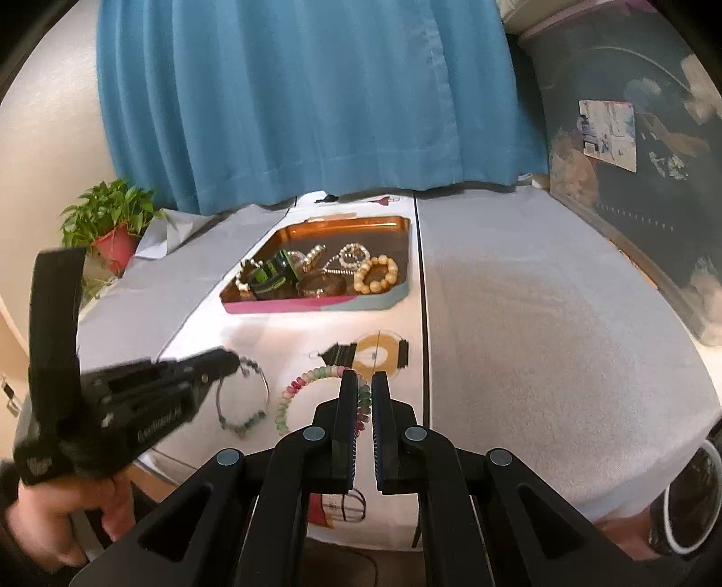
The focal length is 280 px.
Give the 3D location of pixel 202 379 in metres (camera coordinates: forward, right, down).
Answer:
(0.159, -0.106, 0.049)

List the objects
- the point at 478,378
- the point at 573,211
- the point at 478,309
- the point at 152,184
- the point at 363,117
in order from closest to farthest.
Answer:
the point at 478,378, the point at 478,309, the point at 573,211, the point at 363,117, the point at 152,184

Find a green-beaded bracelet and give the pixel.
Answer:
(241,401)

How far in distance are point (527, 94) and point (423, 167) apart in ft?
1.180

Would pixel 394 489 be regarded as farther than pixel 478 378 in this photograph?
No

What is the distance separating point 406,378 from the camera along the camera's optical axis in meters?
0.218

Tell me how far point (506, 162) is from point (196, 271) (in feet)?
2.360

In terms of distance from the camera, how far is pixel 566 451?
0.133 meters

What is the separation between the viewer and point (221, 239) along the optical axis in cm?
61.2

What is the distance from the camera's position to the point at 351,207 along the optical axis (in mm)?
617

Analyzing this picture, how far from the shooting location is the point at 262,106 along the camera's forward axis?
1.757 feet

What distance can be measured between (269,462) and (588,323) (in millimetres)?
299

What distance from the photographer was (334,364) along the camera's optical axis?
24.4cm

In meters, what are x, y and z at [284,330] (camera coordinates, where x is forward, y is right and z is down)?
(0.293, -0.084, 0.027)

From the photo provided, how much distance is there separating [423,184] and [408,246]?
0.272 metres

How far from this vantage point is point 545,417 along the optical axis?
15.9cm

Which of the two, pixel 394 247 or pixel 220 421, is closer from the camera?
pixel 220 421

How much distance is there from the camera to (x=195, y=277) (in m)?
0.462
